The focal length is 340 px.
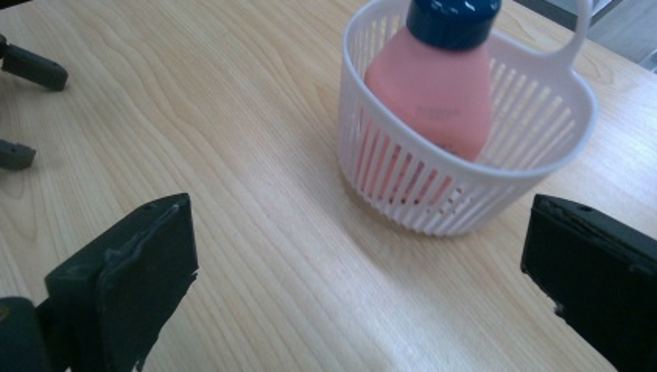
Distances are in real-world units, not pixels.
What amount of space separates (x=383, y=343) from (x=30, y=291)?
0.698ft

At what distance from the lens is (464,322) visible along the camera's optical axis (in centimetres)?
19.7

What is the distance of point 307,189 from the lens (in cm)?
24.4

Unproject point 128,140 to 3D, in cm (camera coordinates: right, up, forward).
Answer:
(-15.8, 3.6, 26.6)

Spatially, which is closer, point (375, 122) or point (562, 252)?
point (562, 252)

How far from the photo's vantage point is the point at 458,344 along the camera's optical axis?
19.1 centimetres

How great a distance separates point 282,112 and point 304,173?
6.4 cm

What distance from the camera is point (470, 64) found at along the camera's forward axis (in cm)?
15.2

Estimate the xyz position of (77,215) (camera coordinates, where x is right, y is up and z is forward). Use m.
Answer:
(-0.173, -0.020, 0.231)

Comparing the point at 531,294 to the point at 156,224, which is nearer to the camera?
the point at 156,224

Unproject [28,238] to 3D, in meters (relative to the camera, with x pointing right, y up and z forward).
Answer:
(-0.198, -0.035, 0.221)

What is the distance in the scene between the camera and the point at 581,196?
9.58 inches

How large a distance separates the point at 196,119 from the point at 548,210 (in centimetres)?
26.2

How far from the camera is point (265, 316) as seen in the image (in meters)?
0.197

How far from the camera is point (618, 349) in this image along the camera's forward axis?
0.218 feet

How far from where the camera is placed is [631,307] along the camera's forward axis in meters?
0.063

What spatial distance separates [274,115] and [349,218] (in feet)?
0.365

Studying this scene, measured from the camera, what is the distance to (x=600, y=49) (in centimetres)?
33.5

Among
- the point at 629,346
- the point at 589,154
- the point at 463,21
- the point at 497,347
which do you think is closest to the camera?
the point at 629,346

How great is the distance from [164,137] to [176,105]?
0.118 feet

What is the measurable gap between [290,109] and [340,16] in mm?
145

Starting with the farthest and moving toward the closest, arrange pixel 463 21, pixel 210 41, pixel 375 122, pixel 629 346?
pixel 210 41 → pixel 375 122 → pixel 463 21 → pixel 629 346

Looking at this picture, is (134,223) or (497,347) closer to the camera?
(134,223)
